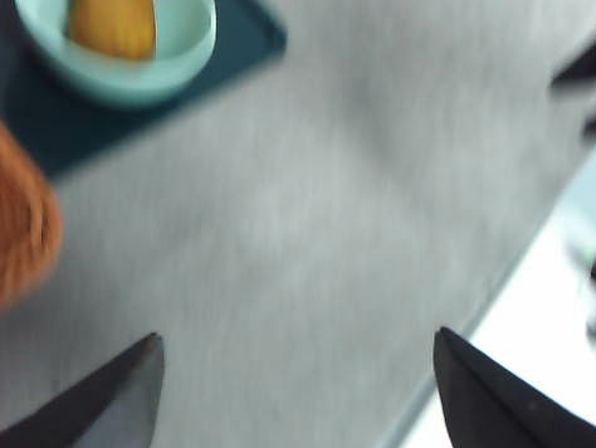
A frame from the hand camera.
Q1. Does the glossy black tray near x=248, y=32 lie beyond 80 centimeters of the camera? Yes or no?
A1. no

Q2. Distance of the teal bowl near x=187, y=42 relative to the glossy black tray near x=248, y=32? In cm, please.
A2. 8.3 centimeters

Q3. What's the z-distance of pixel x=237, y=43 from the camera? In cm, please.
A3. 45.0 centimeters

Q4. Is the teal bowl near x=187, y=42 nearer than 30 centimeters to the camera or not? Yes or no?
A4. no

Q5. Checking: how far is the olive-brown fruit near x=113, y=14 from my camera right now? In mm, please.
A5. 353 millimeters

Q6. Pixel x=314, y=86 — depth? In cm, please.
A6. 47.2 centimeters

